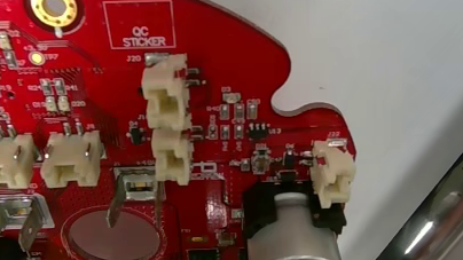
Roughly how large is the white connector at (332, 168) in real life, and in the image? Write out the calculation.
True size: about 1.1 cm
Opposite edges: (332, 147), (332, 202)
Apparent size = 202 - 147 = 55 px
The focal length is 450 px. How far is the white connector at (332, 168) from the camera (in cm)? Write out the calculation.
Distance = focal length * true size / apparent size = 450 * 1.1 / 55 = 9.0 cm
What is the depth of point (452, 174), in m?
0.12
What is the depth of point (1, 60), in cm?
8.0
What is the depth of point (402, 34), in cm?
10.1
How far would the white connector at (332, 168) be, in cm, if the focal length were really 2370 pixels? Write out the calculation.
Distance = focal length * true size / apparent size = 2370 * 1.1 / 55 = 47.4 cm
